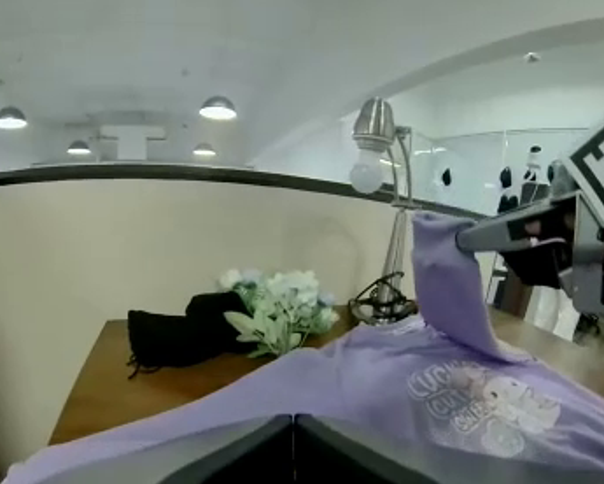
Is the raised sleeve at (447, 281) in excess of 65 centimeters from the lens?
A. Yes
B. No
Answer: B
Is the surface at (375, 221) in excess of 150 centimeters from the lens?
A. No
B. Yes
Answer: A
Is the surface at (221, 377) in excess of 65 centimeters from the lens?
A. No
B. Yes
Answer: A
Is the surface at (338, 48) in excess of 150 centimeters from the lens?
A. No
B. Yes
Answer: B
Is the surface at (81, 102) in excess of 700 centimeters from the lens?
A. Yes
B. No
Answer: B
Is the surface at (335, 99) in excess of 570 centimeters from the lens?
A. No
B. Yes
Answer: A
